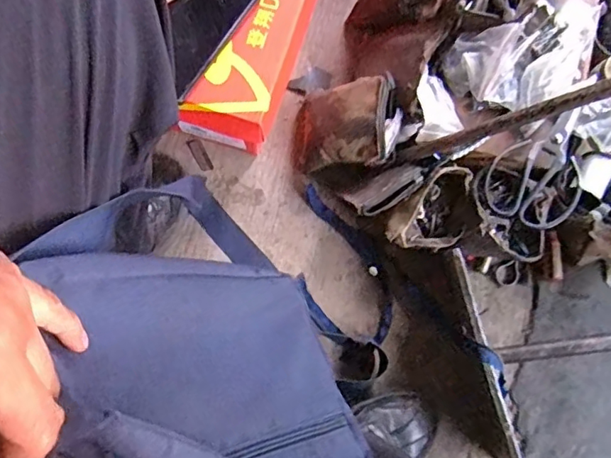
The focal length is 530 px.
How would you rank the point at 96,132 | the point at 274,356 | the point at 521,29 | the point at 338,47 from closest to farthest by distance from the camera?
the point at 96,132 → the point at 274,356 → the point at 521,29 → the point at 338,47

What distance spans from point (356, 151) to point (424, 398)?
0.30 metres

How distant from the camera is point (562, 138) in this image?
597mm

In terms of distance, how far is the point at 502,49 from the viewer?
57.2 centimetres

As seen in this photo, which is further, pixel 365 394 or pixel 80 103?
pixel 365 394

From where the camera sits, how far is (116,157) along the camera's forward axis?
32.1cm

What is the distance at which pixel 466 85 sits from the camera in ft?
2.02

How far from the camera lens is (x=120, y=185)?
33.3cm

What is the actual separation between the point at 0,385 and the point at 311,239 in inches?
19.48

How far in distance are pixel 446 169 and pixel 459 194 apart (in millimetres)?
37

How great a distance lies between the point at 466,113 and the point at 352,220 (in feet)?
0.59

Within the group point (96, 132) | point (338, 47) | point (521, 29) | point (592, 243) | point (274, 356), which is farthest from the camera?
point (338, 47)

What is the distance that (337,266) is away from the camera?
0.66 m

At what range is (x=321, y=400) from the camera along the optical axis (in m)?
0.38

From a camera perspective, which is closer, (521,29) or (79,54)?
(79,54)

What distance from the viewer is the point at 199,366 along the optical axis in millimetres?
329

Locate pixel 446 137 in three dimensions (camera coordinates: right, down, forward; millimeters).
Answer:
(149, -98, 578)

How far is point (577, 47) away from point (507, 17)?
0.255 ft

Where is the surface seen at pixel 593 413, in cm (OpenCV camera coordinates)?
(32.7, 21.1, 63.3)

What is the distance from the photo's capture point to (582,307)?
2.161ft

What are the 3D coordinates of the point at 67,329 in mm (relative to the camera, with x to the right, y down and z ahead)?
(-123, 52, 267)

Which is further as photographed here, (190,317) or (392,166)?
(392,166)

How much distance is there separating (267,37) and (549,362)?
49.2cm
